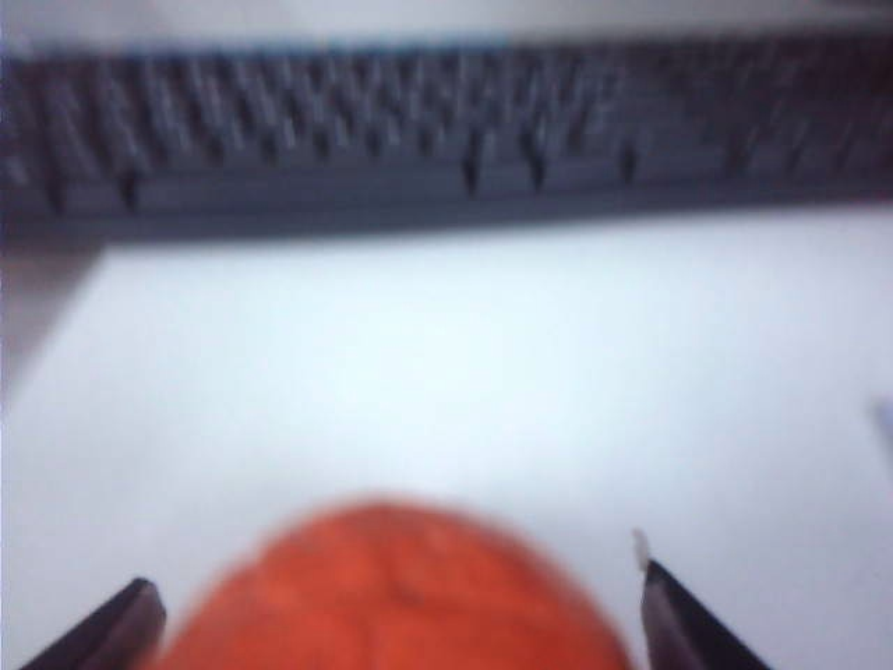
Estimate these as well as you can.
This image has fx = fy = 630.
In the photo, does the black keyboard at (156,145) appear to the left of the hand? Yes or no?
Yes.
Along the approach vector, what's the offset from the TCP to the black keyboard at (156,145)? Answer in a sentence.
Along the tool axis, the black keyboard at (156,145) sits beyond the tool tip by 17.2 centimeters.
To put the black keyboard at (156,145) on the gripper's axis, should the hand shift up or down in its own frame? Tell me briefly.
You'd move up.
